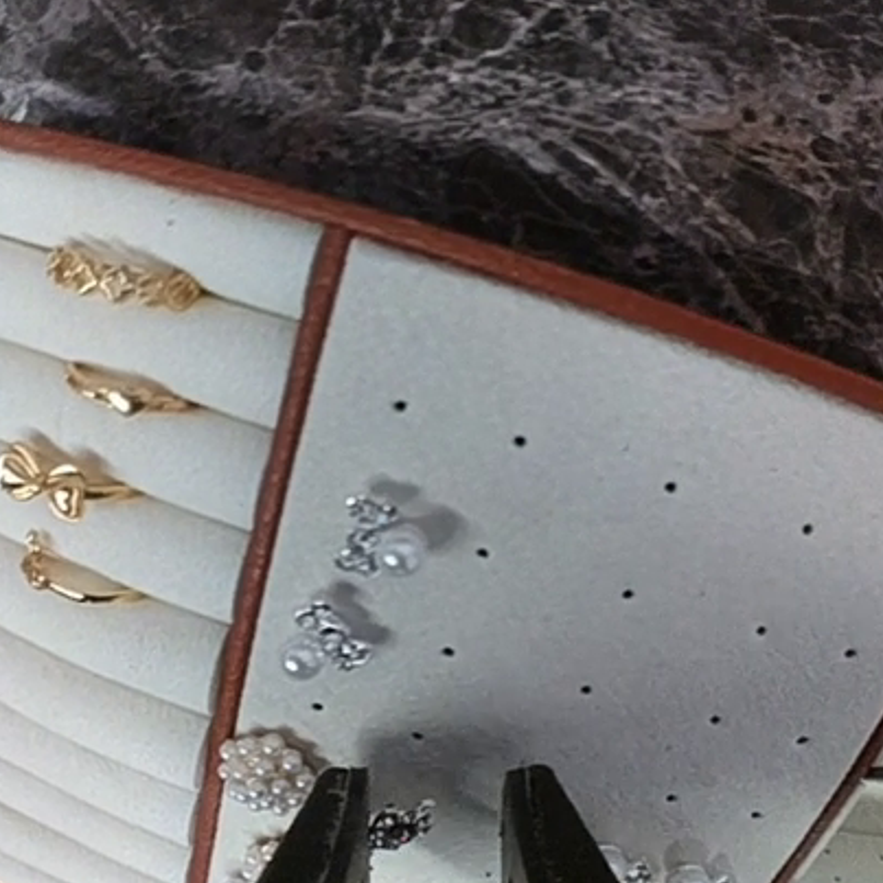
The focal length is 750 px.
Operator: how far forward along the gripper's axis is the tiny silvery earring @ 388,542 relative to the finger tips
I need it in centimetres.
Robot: Around 1.1 centimetres forward.
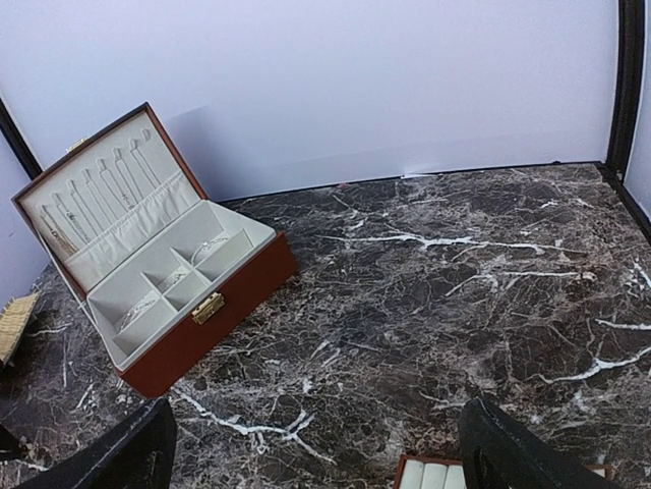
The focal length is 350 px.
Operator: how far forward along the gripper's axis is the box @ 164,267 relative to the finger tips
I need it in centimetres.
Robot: Around 34.2 centimetres forward.
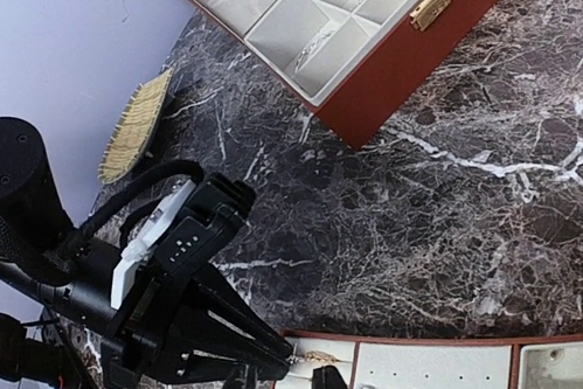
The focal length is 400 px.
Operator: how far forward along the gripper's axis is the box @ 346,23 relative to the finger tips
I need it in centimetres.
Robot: Around 30.3 centimetres forward.
